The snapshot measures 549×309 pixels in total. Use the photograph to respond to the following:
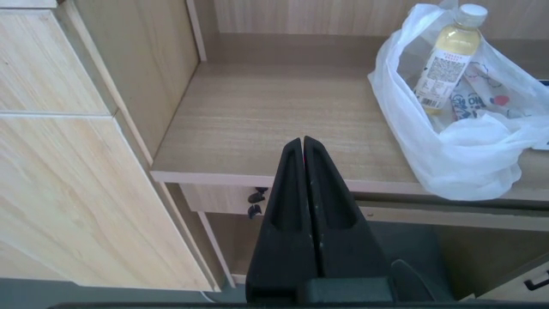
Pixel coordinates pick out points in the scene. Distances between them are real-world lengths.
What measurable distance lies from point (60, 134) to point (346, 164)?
408 mm

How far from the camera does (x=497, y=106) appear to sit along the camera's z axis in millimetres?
500

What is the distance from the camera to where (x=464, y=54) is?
43.7 centimetres

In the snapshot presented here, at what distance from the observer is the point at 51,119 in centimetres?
35.8

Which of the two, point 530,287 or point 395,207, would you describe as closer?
point 395,207

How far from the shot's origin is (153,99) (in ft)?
1.423

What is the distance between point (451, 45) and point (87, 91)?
0.511m

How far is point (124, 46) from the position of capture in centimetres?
35.3

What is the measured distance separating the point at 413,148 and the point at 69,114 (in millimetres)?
451

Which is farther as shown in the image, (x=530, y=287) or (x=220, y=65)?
(x=530, y=287)

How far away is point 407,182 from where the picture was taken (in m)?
0.426

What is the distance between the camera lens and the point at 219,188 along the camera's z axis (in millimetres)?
476

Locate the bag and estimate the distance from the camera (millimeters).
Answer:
(464, 147), 343 millimeters

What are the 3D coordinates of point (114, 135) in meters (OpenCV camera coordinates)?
(-0.216, -0.032, 0.376)

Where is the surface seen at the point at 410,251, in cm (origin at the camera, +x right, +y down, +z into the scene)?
(51.1, 35.0, 107.8)

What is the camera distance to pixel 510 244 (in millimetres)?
745

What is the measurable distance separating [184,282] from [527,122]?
34.58 inches

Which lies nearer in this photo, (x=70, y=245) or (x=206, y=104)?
(x=206, y=104)
